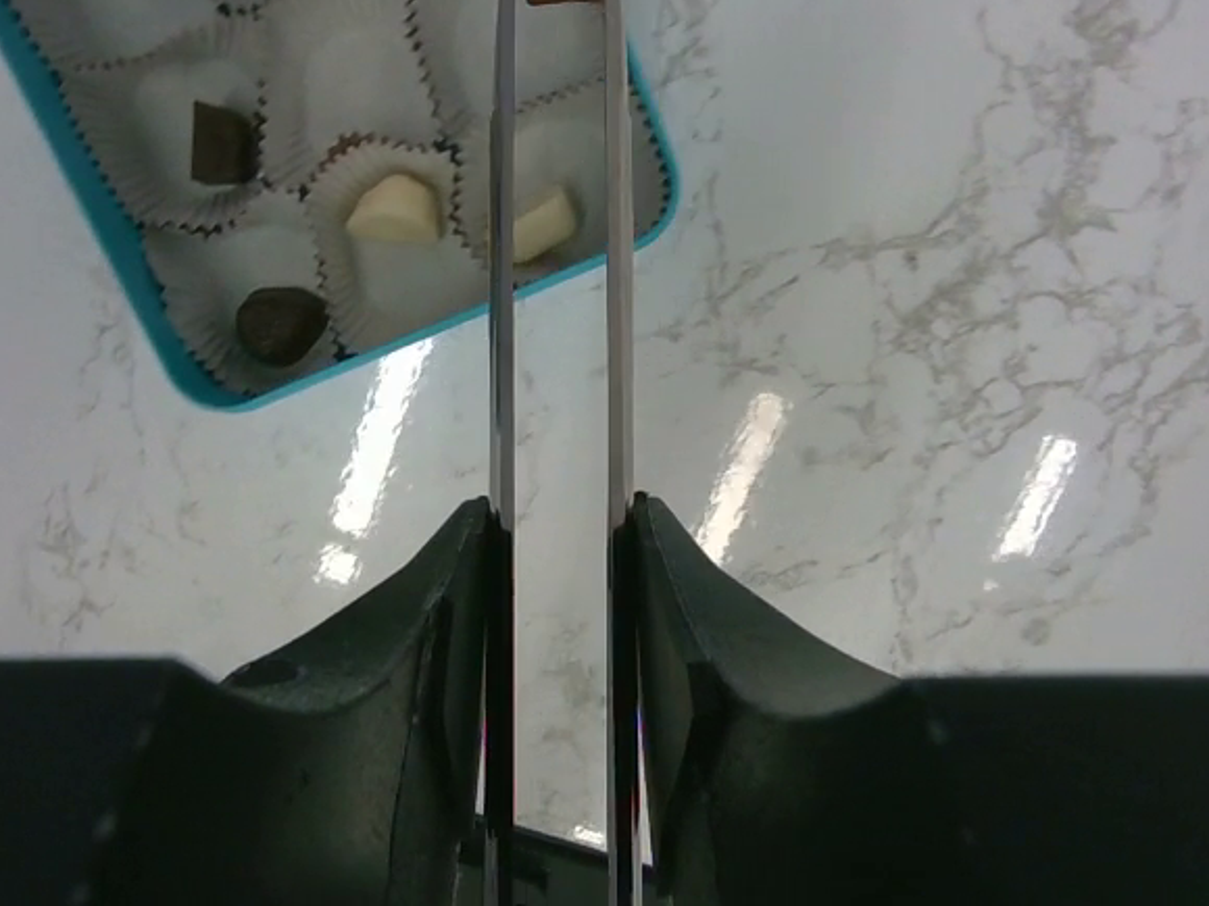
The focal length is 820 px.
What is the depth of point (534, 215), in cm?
29.2
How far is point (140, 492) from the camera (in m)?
0.34
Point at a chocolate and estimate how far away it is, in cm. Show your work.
Location: (278, 319)
Edges: (281, 288), (281, 367)
Size in pixels = 367 − 288 = 79 px
Real size ≈ 3.0 cm
Depth = focal length × real size / size in pixels = 820 × 3.0 / 79 = 31.1 cm
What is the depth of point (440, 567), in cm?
10.7
